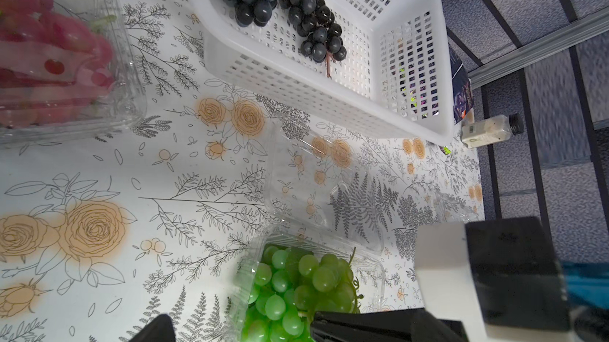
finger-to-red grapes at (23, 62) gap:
0.186 metres
